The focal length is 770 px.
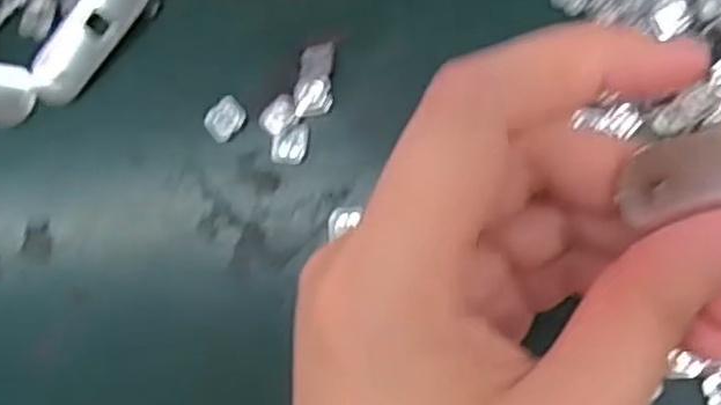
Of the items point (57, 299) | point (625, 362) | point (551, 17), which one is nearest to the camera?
point (625, 362)

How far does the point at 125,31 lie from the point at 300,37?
0.057 meters

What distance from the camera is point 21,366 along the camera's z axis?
0.836 ft

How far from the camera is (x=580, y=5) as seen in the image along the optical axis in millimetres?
226

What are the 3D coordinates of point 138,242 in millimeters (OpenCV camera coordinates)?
(-69, 12, 247)

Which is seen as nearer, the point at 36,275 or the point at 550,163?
the point at 550,163

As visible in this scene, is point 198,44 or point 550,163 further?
point 198,44

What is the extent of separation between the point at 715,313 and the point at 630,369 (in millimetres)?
29

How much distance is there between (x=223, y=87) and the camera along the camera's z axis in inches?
9.59

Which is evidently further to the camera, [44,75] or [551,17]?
[44,75]

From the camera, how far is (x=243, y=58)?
0.797ft

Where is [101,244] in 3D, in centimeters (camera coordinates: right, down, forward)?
(-8.2, 1.3, 25.1)

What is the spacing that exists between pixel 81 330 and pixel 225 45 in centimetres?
10.0

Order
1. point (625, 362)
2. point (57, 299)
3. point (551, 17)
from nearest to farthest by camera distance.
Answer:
point (625, 362) < point (551, 17) < point (57, 299)

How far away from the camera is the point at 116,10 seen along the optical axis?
248 mm

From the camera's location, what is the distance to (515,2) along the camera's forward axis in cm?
23.1

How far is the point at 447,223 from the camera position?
12.5 centimetres

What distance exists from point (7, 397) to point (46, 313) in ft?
0.096

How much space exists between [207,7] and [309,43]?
0.114 ft

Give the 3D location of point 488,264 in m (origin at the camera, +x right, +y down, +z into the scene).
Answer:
(0.026, 0.013, 0.158)

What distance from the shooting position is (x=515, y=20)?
23.1 cm

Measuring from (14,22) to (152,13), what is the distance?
4.7cm

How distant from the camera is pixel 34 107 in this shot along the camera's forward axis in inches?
9.97
